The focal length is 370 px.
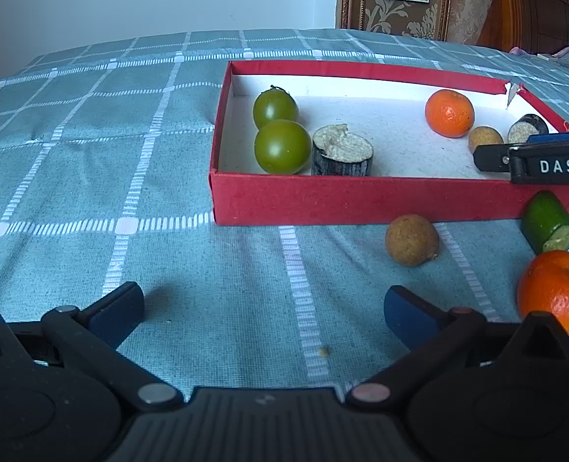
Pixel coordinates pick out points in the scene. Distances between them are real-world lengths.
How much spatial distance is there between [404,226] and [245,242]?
0.257 ft

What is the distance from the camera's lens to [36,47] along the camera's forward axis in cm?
57.7

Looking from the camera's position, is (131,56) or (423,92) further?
(131,56)

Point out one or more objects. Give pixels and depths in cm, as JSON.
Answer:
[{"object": "cucumber chunk", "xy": [548, 223], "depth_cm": 16.9}]

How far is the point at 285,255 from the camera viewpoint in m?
0.178

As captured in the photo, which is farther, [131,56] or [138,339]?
[131,56]

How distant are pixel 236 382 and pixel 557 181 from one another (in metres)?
0.186

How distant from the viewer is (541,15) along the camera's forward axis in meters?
0.940

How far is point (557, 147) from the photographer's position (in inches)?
5.85

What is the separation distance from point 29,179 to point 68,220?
67 millimetres

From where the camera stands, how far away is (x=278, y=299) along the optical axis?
158 mm

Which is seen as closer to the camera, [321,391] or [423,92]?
[321,391]

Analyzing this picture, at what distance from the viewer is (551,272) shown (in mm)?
133

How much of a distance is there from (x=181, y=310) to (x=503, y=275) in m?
0.163

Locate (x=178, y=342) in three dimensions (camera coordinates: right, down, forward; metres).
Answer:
(-0.042, 0.046, 0.139)

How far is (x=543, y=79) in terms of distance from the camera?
1.669 feet

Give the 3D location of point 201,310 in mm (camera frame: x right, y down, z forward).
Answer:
(-35, 34, 152)

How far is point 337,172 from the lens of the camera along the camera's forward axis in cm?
18.9
